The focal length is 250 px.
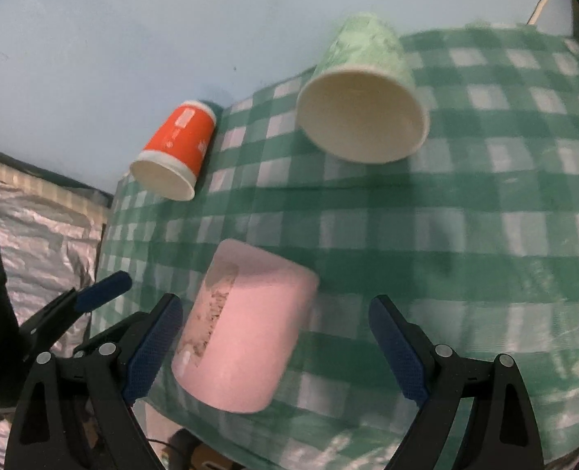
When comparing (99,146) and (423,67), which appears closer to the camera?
(423,67)

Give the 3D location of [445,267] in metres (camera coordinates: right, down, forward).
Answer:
(0.098, 0.021, 0.135)

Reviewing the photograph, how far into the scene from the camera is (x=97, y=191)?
54.6 cm

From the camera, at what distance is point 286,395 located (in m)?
0.162

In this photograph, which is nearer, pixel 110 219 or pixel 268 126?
pixel 268 126

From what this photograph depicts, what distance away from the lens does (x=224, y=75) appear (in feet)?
0.859

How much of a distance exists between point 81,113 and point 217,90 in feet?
0.841

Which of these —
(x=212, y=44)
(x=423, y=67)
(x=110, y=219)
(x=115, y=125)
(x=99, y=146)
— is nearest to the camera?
(x=423, y=67)

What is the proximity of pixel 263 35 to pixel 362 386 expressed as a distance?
0.329 metres

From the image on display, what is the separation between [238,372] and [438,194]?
16.6 cm

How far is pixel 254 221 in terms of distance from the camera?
226mm

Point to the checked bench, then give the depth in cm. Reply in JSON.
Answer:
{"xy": [490, 231], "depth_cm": 12.4}

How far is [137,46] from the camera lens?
0.636 ft

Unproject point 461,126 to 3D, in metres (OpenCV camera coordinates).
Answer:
(0.135, -0.083, 0.148)

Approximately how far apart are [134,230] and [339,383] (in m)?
0.373

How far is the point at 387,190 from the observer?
171 millimetres

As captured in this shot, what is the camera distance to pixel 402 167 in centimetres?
16.8

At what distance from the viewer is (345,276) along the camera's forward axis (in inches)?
6.65
